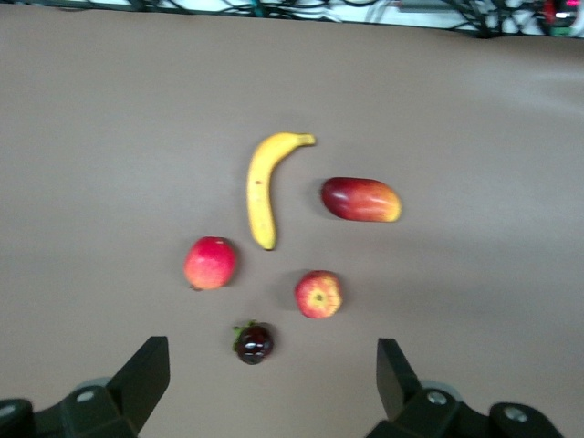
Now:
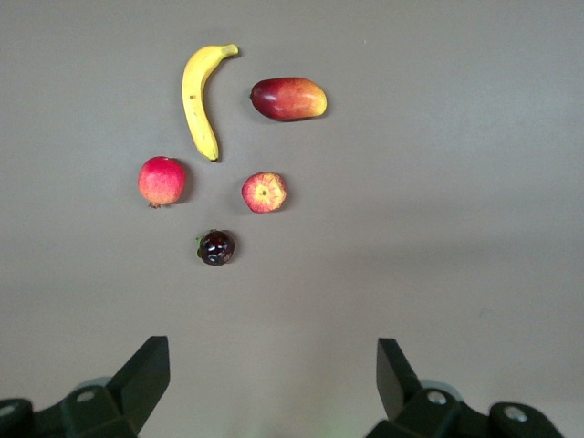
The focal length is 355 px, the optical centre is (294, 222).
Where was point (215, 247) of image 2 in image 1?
[254, 345]
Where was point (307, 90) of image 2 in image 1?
[382, 196]
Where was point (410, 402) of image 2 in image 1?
on the gripper
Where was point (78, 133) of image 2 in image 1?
[130, 196]
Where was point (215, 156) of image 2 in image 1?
[271, 246]
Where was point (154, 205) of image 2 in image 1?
[196, 288]
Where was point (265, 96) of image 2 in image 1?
[337, 194]
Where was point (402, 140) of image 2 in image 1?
[475, 259]
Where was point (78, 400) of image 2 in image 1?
on the gripper
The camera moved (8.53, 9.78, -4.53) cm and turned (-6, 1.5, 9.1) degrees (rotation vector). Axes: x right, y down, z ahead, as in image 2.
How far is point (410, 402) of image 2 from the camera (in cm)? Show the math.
Same point in image 1: it moves with the camera, so can't triangulate
Estimated depth: about 10.5 cm
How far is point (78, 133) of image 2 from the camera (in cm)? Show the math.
Same point in image 1: (130, 196)
Lens distortion: small
With the camera's turn undone = (130, 196) rotated by (6, -1.5, -9.1) degrees = (112, 186)
Shift in y = 186 - 133 = 53 px
Pixels from centre = 186 - 222 = -36 px
Depth = (focal length * move down - pixels from centre * move ahead) / shift = (355 * 9.78 - (-36) * (-4.53)) / 53 = (3471.9 - 163.08) / 53 = 3308.82 / 53 = 62.4 cm
